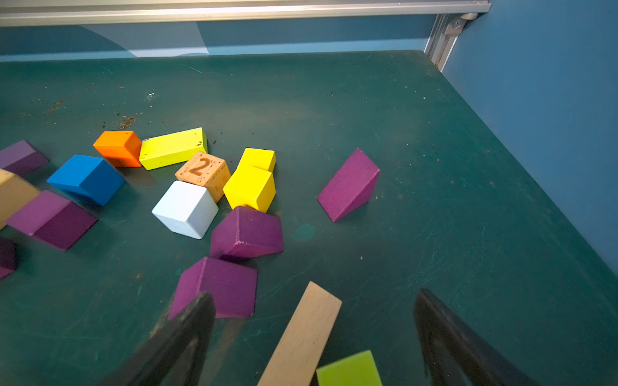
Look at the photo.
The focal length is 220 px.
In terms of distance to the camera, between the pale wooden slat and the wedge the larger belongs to the wedge.
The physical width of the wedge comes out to 4 cm.
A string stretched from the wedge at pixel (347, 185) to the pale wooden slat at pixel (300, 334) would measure 11 cm.
